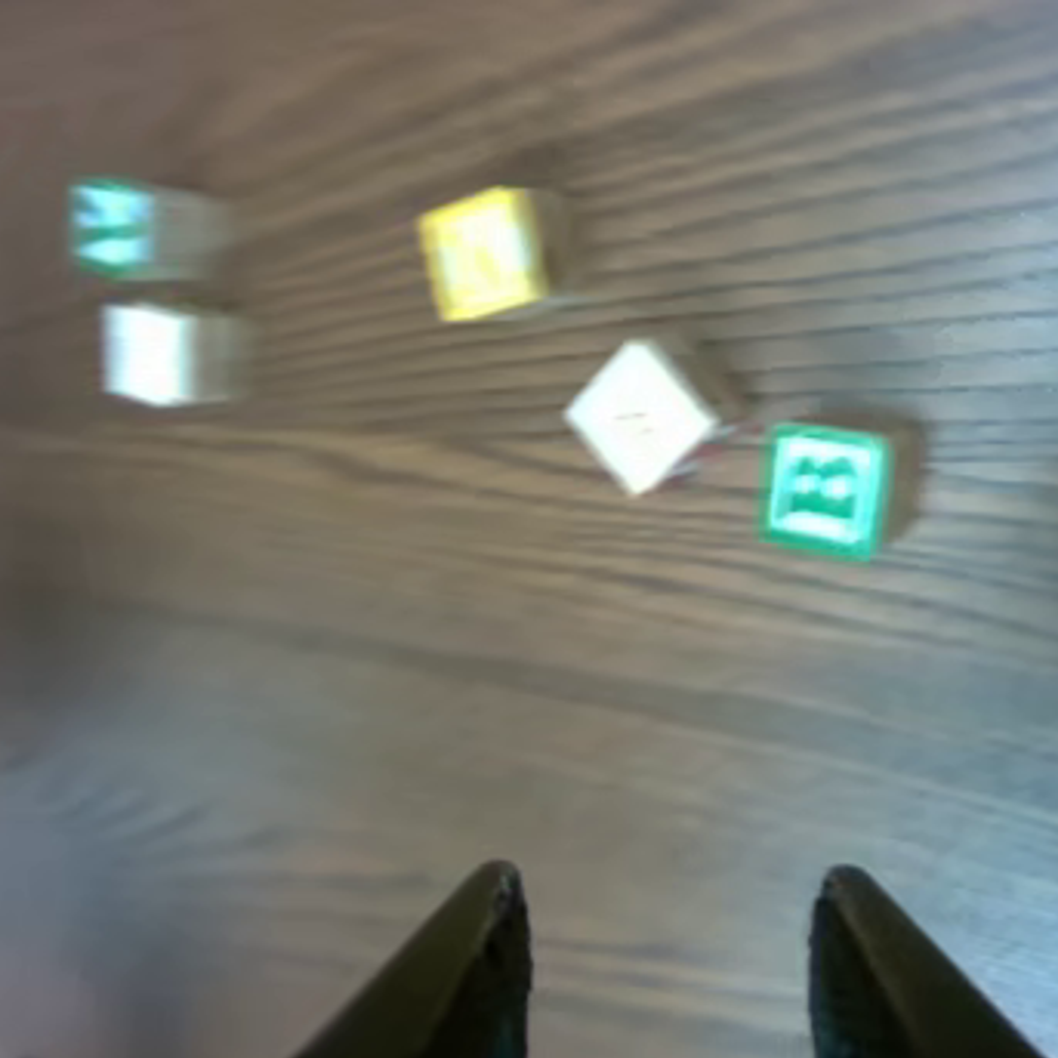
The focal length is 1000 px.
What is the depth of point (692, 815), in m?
0.312
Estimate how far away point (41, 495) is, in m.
0.436
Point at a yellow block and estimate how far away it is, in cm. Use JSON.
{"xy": [476, 232], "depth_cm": 26.6}
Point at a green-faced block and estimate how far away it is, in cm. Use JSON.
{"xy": [828, 488], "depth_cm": 23.8}
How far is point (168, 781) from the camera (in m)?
0.437
